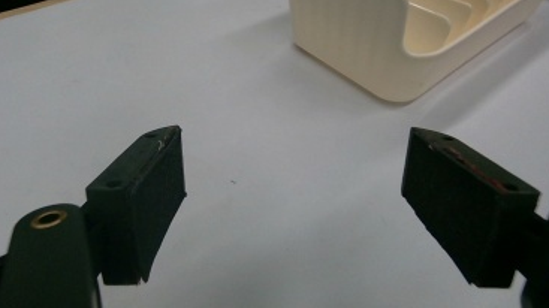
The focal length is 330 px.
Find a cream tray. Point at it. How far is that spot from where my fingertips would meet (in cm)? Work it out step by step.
Where the fingertips would meet: pixel (291, 150), depth ≈ 11.4 cm
Cream tray: pixel (401, 11), depth ≈ 18.9 cm
Ahead = object depth − fingertip depth = 18.9 − 11.4 = 7.5 cm
Right of the fingertips ≈ 7.1 cm
Down from the fingertips ≈ -7.6 cm
Distance = √(ahead² + right² + down²) = √(7.5² + 7.1² + (-7.6)²) = 12.8 cm
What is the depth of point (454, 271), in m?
0.163
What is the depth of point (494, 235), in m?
0.069
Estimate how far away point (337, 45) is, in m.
0.253
